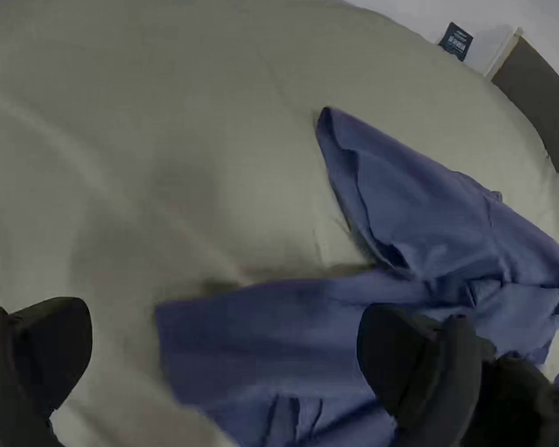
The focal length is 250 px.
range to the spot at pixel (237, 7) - 33.4 centimetres
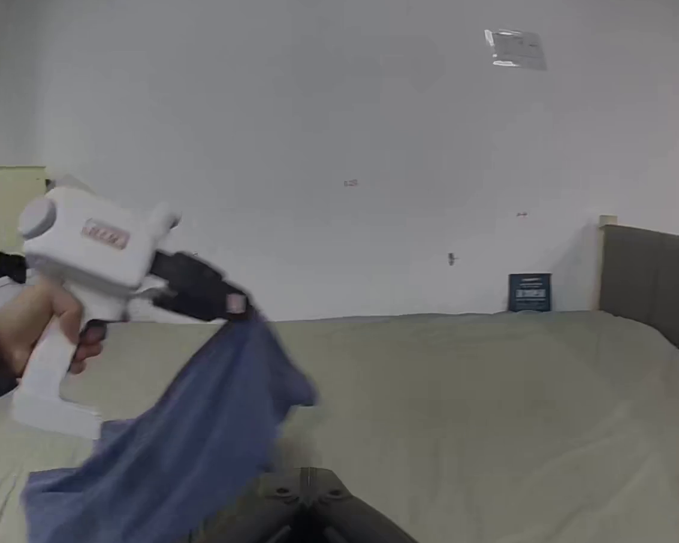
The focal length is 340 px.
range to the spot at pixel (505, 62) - 105.5 centimetres
